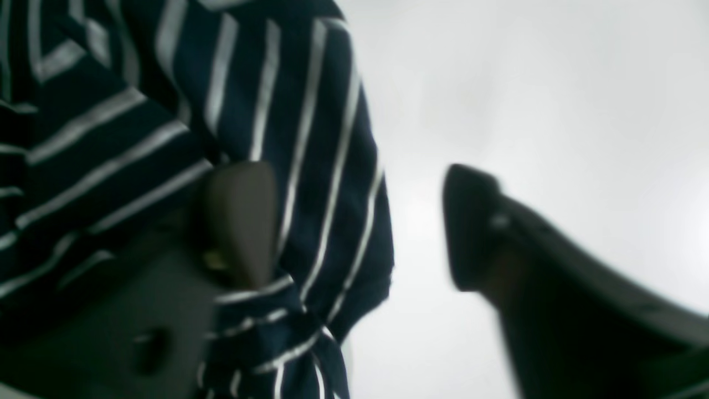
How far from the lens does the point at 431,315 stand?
227 mm

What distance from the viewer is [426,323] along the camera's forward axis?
0.227 m

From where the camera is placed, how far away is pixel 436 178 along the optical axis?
213 millimetres

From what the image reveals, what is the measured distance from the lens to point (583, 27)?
216mm

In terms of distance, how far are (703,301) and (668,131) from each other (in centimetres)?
17.8

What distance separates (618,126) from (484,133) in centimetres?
11.6

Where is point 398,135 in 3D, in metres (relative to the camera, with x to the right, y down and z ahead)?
(0.029, -0.043, 0.204)

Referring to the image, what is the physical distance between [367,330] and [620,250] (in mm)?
222

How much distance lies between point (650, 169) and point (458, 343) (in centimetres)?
21.2

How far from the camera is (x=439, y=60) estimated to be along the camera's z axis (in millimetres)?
201

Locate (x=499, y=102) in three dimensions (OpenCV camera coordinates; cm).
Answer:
(10.2, -6.9, 21.4)

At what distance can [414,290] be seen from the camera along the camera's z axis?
0.731 feet

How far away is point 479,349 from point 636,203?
178 millimetres

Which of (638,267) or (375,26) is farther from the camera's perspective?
(638,267)

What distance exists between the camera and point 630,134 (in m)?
0.238

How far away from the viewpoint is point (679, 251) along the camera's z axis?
26.7 centimetres

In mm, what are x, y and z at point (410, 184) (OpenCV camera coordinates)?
(38, -10, 211)

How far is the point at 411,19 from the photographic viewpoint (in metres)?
0.194

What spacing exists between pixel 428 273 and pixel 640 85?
22.0 cm
